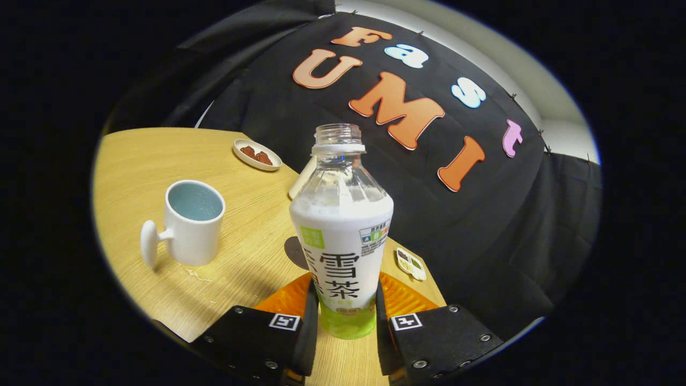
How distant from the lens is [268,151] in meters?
0.717

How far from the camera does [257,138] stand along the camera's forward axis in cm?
76.6

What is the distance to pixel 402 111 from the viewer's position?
65.1cm

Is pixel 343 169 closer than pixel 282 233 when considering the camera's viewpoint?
Yes

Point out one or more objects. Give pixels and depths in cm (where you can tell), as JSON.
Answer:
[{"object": "wooden table", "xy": [134, 161]}, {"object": "white cup", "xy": [190, 225]}, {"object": "orange coaster", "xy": [295, 252], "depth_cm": 32.5}, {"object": "small dish", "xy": [257, 154], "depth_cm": 64.0}, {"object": "bottle", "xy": [343, 236], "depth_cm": 7.8}, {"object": "small packet", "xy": [411, 264], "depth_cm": 58.4}]

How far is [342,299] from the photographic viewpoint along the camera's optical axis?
3.97 inches

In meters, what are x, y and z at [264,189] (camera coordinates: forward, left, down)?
(0.490, 0.253, -0.036)

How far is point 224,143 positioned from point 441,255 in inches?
48.34

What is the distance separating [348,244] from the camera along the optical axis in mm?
81

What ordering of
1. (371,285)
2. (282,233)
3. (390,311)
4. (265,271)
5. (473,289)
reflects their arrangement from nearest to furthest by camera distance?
(390,311) → (371,285) → (265,271) → (282,233) → (473,289)

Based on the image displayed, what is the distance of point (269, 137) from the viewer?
75.7 cm

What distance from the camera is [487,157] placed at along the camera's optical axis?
66.2cm

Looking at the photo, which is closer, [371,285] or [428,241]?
[371,285]

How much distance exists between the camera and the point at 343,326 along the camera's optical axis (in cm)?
11.6

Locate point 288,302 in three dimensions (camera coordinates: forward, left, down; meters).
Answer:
(0.092, 0.039, 0.077)

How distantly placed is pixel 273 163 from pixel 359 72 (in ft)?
2.113

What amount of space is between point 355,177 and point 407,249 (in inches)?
32.42

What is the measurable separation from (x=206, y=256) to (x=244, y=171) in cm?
41.8
